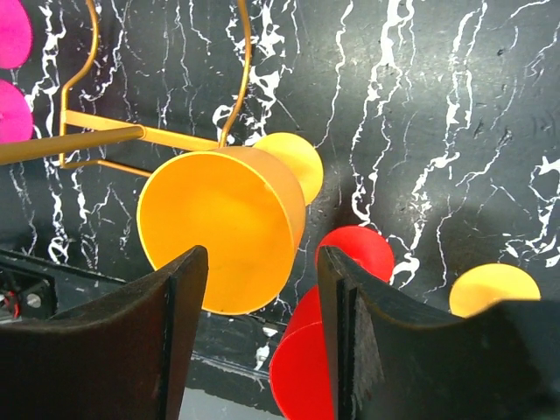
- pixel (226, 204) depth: 0.230 meters
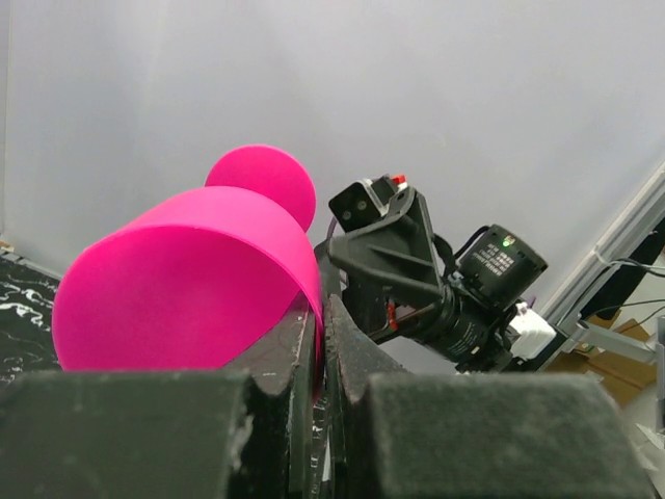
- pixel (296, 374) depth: 0.077 meters
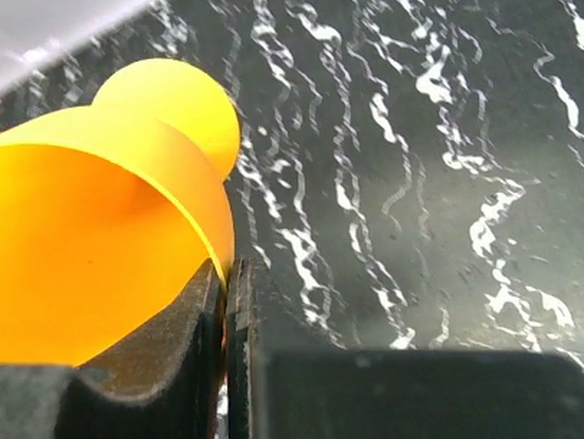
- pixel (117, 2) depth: 0.734 meters
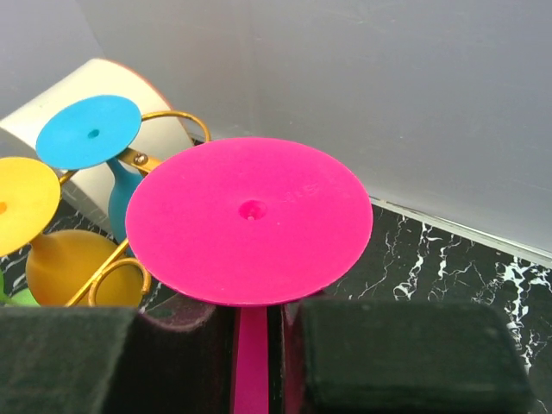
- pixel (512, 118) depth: 0.407 meters
